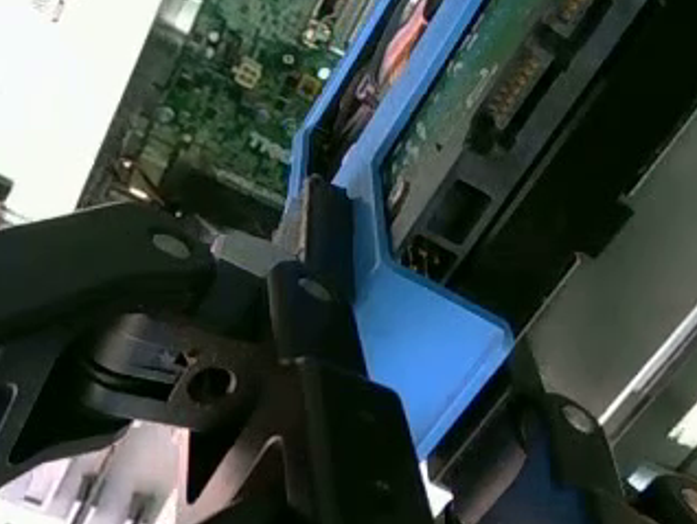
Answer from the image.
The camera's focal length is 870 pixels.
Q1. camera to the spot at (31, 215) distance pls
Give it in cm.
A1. It's 32.8 centimeters away.

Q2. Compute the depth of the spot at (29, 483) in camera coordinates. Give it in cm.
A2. The depth is 56.8 centimeters.

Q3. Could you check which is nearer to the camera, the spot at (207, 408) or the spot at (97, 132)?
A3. The spot at (207, 408) is closer to the camera.

